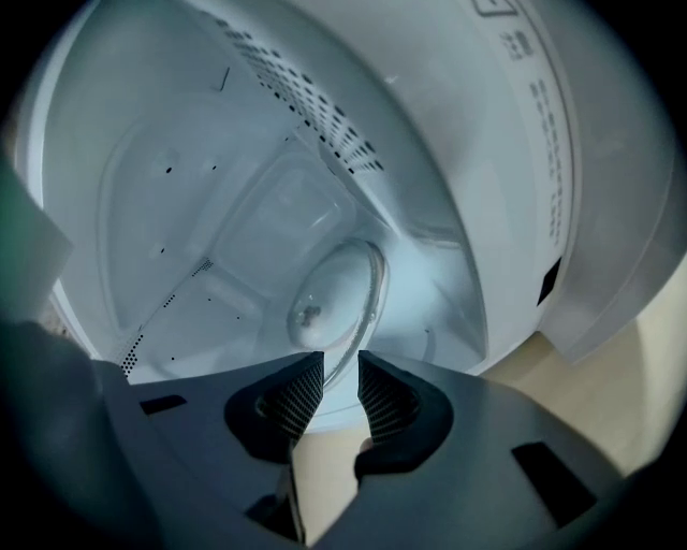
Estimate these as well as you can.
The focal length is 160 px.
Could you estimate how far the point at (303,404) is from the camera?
8 cm.
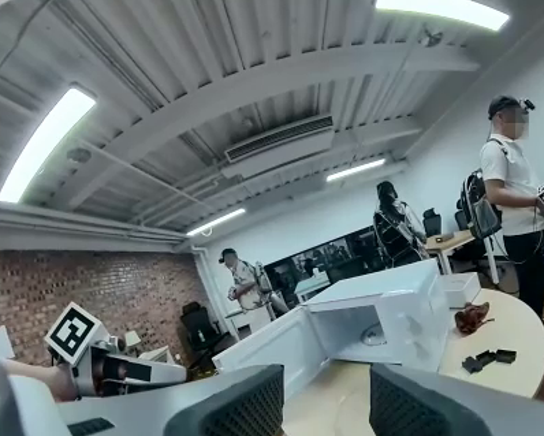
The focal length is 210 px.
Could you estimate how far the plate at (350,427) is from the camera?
30 cm.
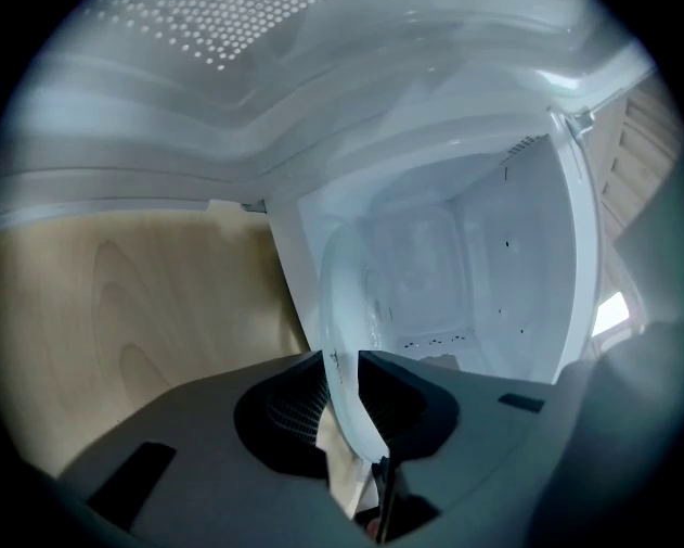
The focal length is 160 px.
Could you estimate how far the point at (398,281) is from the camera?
33 cm.
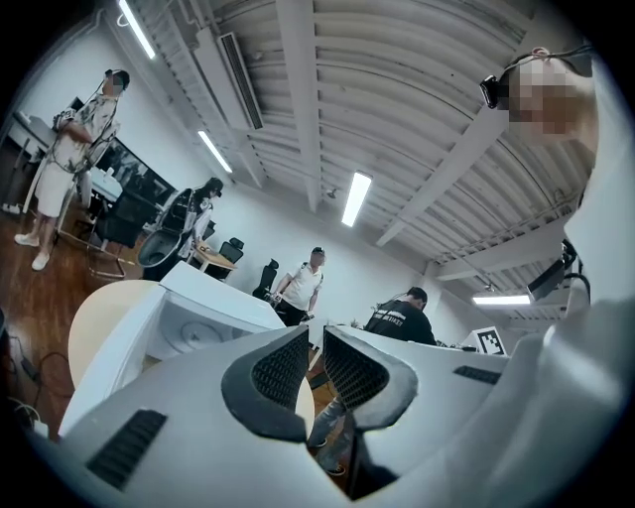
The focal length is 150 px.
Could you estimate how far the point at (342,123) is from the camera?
153 cm.
